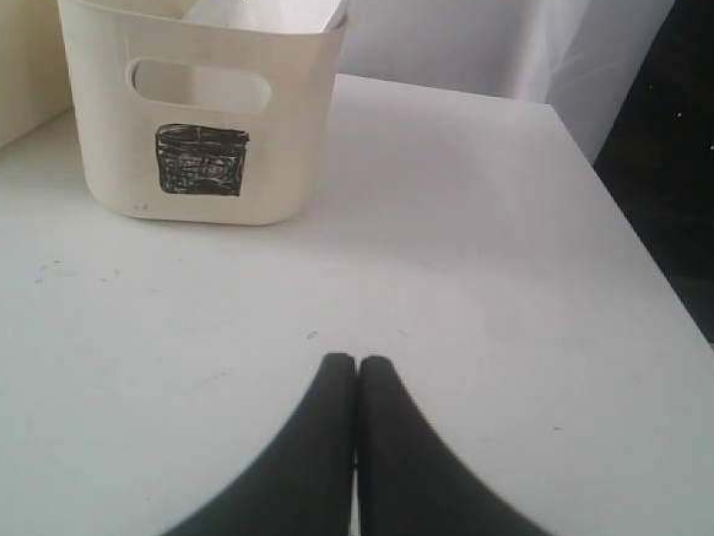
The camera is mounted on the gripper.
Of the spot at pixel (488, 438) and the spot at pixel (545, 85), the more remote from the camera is the spot at pixel (545, 85).
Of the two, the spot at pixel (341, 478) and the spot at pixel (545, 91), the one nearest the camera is the spot at pixel (341, 478).
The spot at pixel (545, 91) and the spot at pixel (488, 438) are 56.7 centimeters apart.
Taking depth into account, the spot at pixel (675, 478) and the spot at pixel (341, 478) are 31.2 centimeters apart.
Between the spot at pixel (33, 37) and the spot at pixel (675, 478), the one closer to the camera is the spot at pixel (675, 478).
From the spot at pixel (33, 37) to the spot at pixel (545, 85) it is 58.1 centimeters.
